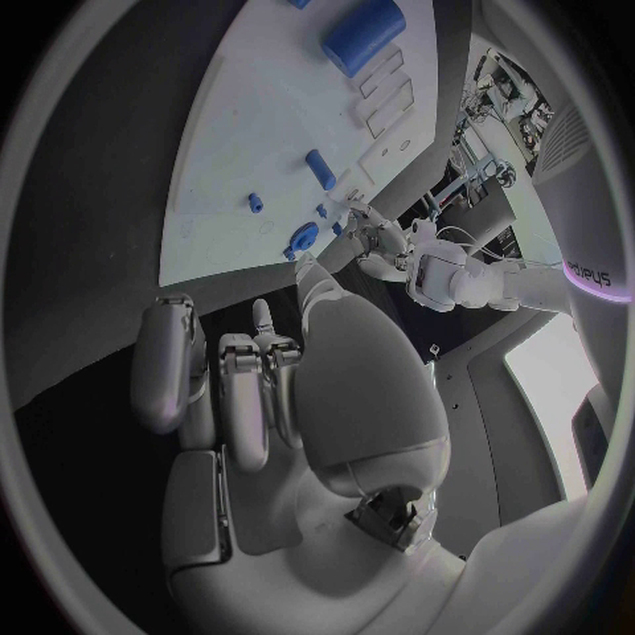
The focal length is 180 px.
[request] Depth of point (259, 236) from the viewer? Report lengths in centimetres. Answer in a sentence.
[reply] The depth of point (259, 236) is 25.0cm.
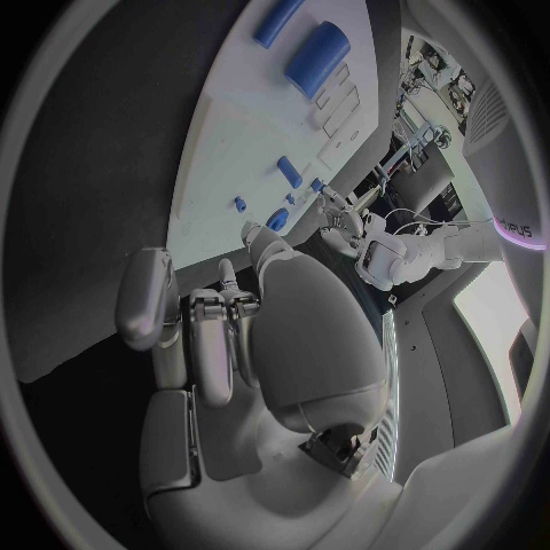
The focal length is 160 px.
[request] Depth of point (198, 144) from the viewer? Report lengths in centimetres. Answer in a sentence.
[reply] The depth of point (198, 144) is 10.0cm.
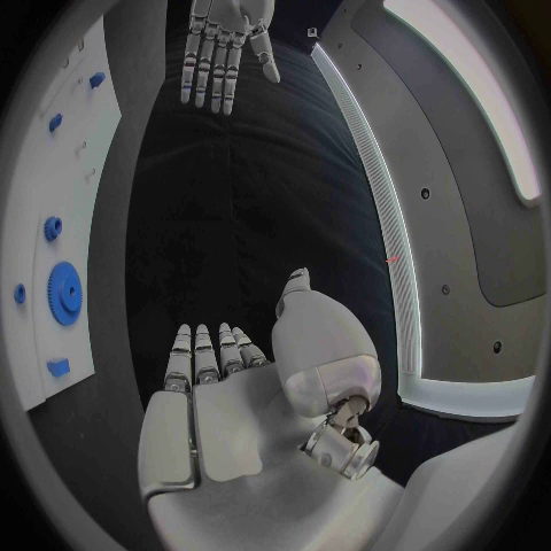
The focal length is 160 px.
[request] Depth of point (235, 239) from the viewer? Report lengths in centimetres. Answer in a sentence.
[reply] The depth of point (235, 239) is 59.7cm.
